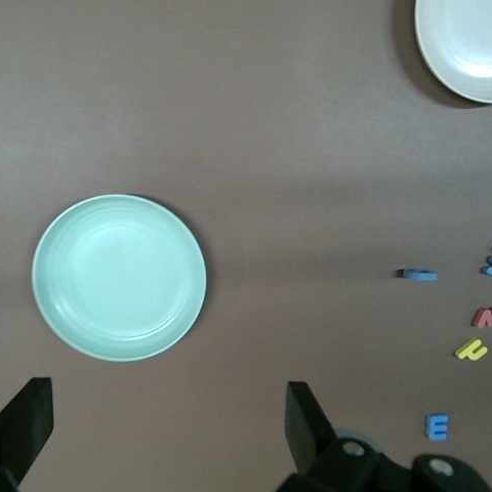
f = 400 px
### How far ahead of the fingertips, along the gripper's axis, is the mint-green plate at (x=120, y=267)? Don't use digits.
thirty-two centimetres

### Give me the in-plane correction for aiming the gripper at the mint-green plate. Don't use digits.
eight centimetres left, then one centimetre up

